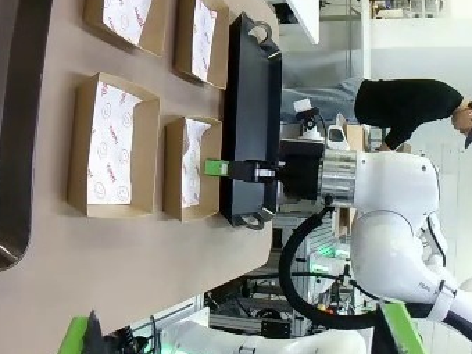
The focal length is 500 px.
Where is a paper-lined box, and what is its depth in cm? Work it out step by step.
Location: (113, 131)
Endpoints: (109, 216), (119, 78)
Size in pixels = sqrt((119 - 109)**2 + (216 - 78)**2) = 138 px
Actual size ~ 15.5 cm
Distance = focal length * actual size / size in pixels = 500 * 15.5 / 138 = 56.2 cm
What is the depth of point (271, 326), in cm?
251.1
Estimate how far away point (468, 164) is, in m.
4.53
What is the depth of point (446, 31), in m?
4.07
